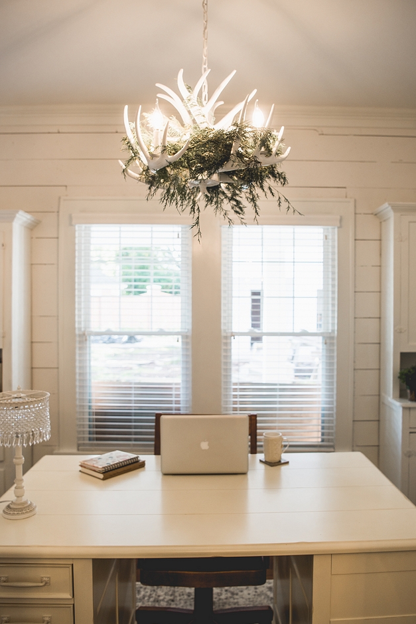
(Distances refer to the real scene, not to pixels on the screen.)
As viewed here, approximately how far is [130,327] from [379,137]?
7.64 ft

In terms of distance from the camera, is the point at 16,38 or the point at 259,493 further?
the point at 16,38

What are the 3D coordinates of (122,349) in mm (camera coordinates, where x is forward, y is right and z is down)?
(3518, -639, 277)

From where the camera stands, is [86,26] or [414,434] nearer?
[86,26]

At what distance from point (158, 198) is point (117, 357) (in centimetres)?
121

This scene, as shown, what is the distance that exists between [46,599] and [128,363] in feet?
6.68

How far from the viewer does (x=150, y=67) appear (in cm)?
286

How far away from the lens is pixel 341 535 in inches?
63.0

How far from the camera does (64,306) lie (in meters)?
3.48

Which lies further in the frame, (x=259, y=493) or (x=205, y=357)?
(x=205, y=357)

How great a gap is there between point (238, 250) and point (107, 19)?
1.67 meters

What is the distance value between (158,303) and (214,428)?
156 cm

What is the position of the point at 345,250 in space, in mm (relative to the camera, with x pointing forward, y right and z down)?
(3498, 1015, -452)

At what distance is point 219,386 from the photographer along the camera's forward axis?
3484 millimetres

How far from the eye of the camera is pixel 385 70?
9.42 ft

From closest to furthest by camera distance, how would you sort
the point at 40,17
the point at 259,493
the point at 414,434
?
the point at 259,493, the point at 40,17, the point at 414,434

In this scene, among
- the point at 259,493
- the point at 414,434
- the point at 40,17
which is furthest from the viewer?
the point at 414,434

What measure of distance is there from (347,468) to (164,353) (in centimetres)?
167

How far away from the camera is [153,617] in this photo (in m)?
2.25

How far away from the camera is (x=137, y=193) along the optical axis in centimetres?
346

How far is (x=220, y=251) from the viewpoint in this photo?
11.3ft

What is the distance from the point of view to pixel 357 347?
11.6ft

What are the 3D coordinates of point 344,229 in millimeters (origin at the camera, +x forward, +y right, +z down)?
(3494, 1009, -608)
